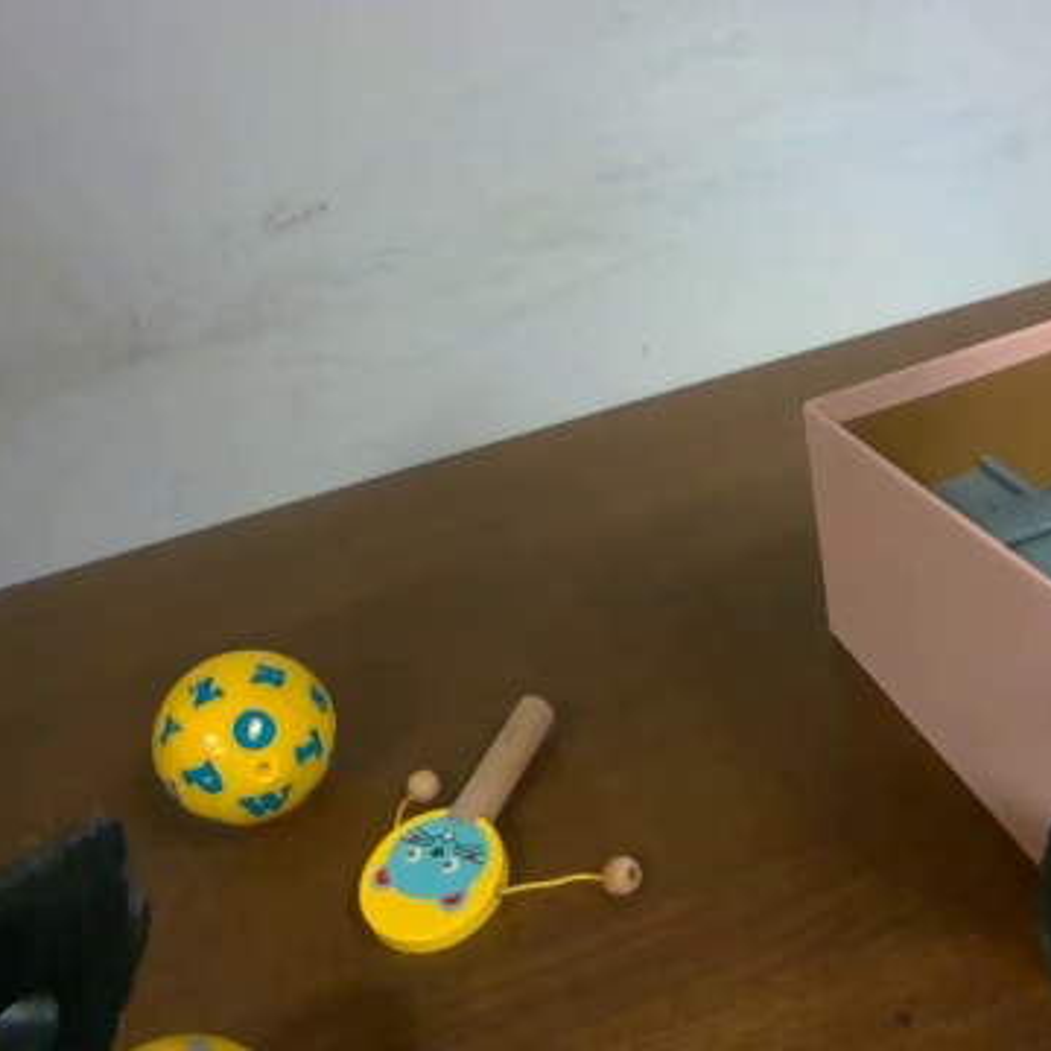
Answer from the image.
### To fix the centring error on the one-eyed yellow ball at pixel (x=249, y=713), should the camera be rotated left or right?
left

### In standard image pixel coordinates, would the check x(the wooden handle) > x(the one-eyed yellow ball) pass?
yes

